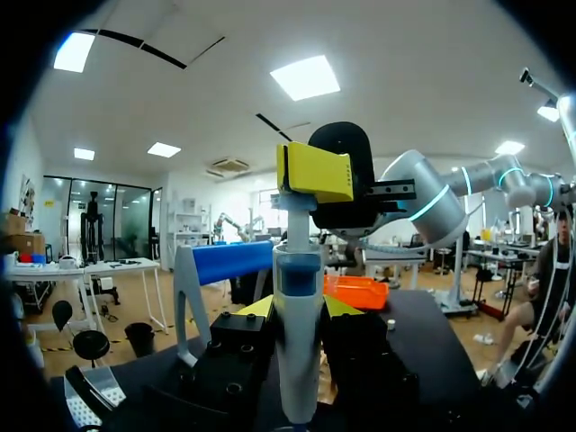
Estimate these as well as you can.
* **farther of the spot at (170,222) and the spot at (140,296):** the spot at (170,222)
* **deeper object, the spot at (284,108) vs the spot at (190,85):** the spot at (284,108)
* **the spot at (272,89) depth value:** 5.9 ft
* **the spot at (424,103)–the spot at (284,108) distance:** 6.2 ft
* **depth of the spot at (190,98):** 5.6 ft
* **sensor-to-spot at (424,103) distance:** 5.6 ft
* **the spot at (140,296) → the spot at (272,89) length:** 11.3 ft
